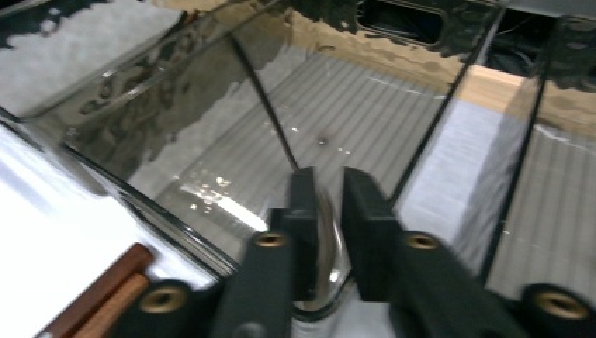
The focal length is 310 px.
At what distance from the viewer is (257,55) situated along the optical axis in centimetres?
25.0

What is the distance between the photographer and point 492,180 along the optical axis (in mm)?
159

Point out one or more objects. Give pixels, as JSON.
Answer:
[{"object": "spoon", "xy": [329, 238]}]

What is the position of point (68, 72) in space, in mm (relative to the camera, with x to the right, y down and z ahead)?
(-227, -95, 300)

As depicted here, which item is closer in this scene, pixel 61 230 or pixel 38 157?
pixel 61 230

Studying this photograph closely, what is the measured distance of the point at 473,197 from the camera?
20.4cm

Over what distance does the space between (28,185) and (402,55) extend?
0.334 meters

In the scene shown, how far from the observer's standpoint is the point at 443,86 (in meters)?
0.279

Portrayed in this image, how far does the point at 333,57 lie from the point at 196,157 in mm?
179

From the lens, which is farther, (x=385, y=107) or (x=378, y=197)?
(x=385, y=107)

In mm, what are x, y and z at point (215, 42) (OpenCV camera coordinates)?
(-56, -86, 208)

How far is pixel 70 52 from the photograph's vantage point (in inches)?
11.64

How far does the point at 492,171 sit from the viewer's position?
176mm

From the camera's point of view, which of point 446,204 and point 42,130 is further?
point 446,204

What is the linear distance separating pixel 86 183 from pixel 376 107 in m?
0.234

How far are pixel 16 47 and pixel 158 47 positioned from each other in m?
0.159

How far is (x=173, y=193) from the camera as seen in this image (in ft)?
0.722

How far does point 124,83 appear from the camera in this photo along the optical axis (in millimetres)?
194
